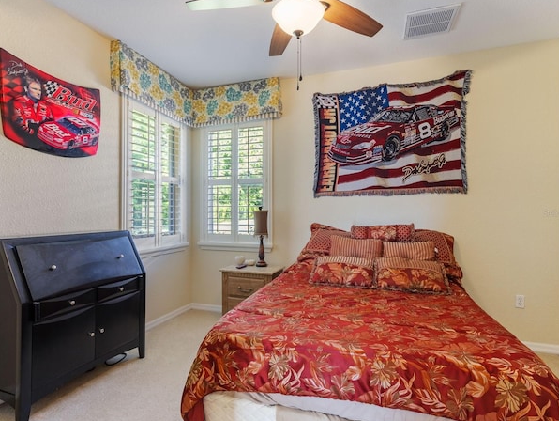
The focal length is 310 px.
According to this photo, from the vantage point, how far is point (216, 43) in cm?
281

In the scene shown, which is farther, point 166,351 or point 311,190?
point 311,190

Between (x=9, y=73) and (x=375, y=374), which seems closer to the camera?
(x=375, y=374)

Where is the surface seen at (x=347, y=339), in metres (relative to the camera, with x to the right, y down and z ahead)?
(0.31, 0.60, 1.43)

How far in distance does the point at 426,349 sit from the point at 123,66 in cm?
319

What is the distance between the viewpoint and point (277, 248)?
362 centimetres

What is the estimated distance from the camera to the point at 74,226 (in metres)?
2.50

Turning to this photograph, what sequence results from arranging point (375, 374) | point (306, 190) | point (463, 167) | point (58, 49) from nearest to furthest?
point (375, 374), point (58, 49), point (463, 167), point (306, 190)

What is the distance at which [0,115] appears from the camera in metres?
2.01

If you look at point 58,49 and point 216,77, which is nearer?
point 58,49

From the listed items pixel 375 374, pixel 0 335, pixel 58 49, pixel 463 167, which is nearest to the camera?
pixel 375 374

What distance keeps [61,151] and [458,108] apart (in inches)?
137

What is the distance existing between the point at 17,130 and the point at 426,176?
3.36 meters

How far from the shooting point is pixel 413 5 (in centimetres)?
228

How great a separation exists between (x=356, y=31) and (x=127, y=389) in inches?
111

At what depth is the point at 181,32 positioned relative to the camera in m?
2.65

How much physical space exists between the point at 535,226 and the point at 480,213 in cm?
44

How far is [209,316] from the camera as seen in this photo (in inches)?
144

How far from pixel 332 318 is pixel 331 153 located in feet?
6.82

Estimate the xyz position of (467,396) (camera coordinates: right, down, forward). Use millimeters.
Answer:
(728, 717, 1193)

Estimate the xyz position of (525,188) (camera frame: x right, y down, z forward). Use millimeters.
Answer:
(2218, -199, 2794)

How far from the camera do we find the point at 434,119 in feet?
9.96

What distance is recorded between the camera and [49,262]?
1.94 metres
